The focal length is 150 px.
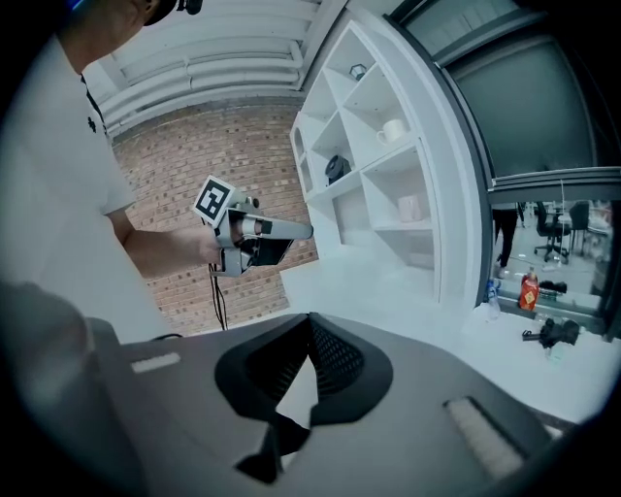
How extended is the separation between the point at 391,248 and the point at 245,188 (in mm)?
1201

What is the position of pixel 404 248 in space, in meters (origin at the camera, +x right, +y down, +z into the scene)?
(0.471, 0.021, 0.671)

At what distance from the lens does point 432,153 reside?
0.294m

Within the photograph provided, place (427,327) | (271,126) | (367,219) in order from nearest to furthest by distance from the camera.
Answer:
1. (427,327)
2. (367,219)
3. (271,126)

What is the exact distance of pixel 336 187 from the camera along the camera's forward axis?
87.5 cm

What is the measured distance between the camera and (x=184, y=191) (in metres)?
0.983

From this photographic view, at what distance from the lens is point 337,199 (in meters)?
1.274

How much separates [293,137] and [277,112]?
51.4cm

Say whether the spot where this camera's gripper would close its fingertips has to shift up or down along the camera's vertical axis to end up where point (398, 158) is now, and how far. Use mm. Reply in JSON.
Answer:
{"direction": "up", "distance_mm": 354}

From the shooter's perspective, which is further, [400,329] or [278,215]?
[278,215]

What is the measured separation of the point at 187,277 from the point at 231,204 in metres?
1.307

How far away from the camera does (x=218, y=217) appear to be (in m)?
0.189

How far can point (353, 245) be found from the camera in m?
1.207

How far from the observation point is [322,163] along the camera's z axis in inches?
37.52

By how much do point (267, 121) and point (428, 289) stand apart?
1.796 meters

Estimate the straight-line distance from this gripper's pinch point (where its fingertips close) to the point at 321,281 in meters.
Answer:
0.727

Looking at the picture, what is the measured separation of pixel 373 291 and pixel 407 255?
0.975 ft

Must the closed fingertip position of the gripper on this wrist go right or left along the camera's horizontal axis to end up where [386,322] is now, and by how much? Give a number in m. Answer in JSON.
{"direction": "right", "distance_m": 0.235}

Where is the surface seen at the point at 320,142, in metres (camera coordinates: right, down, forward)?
(0.062, -0.664, 0.836)

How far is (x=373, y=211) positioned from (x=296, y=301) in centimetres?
53.5

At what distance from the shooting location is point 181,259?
209 mm

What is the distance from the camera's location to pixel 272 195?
4.121 feet

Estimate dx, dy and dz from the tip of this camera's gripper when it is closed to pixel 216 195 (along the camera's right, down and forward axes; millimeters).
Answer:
(-133, -126, 84)

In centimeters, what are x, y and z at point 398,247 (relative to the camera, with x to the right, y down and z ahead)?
(42.5, 1.1, 65.5)

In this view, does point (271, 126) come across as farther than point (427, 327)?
Yes

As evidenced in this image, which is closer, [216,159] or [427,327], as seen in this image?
[427,327]

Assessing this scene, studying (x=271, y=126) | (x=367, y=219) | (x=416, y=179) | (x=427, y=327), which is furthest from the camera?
(x=271, y=126)
